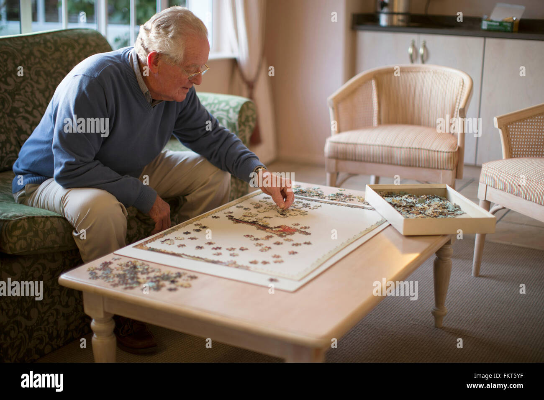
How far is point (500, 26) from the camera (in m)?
3.785
